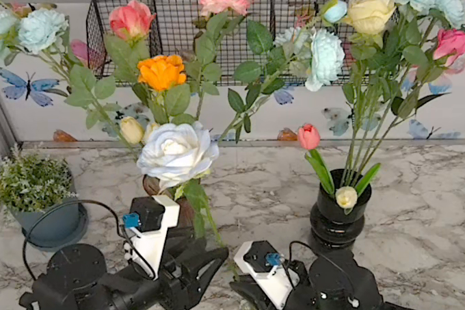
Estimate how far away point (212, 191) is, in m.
1.147
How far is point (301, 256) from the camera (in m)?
1.035
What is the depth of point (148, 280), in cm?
59.2
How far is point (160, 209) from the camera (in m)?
0.566
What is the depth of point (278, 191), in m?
1.149
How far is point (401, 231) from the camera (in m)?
1.077
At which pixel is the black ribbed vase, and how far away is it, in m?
(326, 213), 0.939 m
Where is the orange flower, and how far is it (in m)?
(160, 72), 0.814 m
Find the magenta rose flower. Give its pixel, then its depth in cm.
(451, 43), 78.2 cm
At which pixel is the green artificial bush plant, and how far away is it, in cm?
(29, 182), 93.3 cm
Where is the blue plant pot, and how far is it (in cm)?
(50, 233), 101.7 cm
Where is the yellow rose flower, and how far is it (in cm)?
(368, 16), 78.5 cm
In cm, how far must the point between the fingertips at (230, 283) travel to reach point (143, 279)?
18.6
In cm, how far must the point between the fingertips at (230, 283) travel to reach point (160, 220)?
21.7
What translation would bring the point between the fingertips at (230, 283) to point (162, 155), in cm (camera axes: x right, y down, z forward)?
-7.3, -17.2, -19.1
